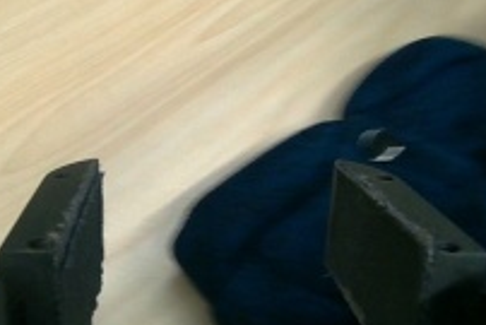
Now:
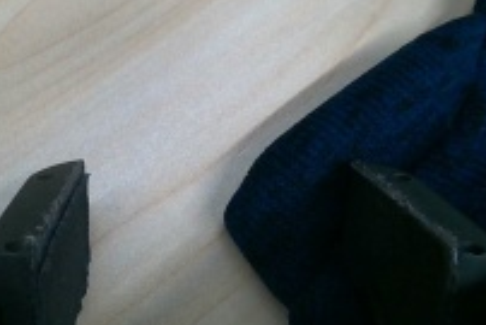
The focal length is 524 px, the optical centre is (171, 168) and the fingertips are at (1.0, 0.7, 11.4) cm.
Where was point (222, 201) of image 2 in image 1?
[169, 240]
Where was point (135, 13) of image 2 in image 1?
[110, 131]
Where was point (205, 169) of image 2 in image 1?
[151, 231]
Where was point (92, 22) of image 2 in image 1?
[81, 137]
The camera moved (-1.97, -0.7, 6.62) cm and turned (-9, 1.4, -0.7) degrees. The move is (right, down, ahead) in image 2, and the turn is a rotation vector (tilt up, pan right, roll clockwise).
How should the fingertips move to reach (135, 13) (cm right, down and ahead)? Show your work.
In image 1: (110, 131)
Lens distortion: small
Corrected for the turn = (110, 131) rotated by (9, -1.4, 0.7) degrees = (96, 46)
Shift in x = 96 - 135 = -39 px
Pixels from centre = 96 - 171 = -75 px
Depth = (focal length * move right - pixels from centre * move ahead) / shift = (524 * (-1.97) - (-75) * 6.62) / (-39) = (-1032.28 - (-496.5)) / (-39) = -535.78 / (-39) = 13.7 cm
Right of the camera = (x - centre x) * depth / focal length = (135 - 171) * 13.7 / 524 = -0.9 cm
Down from the camera = (y - centre y) * depth / focal length = (13 - 168) * 13.7 / 524 = -4.1 cm
Offset = (right, down, depth) - fingertips = (-0.9, -4.1, 13.7) - (1.0, 0.7, 11.4) = (-1.9, -4.8, 2.3) cm
Between the fingers? no
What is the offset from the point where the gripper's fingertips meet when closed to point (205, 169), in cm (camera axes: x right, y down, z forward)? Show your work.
In image 1: (151, 231)
Lens distortion: small
Corrected for the turn = (151, 231) rotated by (9, -1.4, 0.7) degrees = (138, 148)
Shift in x = 138 - 205 = -67 px
Pixels from centre = 138 - 171 = -33 px
Depth = (focal length * move right - pixels from centre * move ahead) / shift = (524 * (-1.97) - (-33) * 6.62) / (-67) = (-1032.28 - (-218.46)) / (-67) = -813.82 / (-67) = 12.1 cm
Right of the camera = (x - centre x) * depth / focal length = (205 - 171) * 12.1 / 524 = 0.8 cm
Down from the camera = (y - centre y) * depth / focal length = (169 - 168) * 12.1 / 524 = 0.0 cm
Offset = (right, down, depth) - fingertips = (0.8, 0.0, 12.1) - (1.0, 0.7, 11.4) = (-0.2, -0.7, 0.7) cm
Between the fingers? maybe
